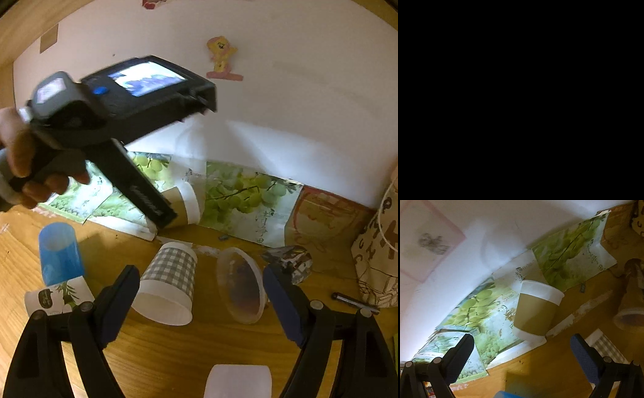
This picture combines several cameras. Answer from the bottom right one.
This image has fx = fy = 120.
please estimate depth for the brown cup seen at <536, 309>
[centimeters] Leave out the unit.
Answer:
15.9
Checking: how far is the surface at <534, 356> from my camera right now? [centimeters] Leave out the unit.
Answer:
19.6
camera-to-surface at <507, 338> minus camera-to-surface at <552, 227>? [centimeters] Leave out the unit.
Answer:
10.2
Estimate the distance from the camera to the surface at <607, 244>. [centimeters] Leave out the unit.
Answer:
19.2
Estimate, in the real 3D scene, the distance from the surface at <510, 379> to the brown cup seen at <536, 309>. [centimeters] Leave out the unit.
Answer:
16.0
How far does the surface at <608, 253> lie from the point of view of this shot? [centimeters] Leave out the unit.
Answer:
18.9
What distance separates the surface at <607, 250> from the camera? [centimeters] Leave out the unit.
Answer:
19.0
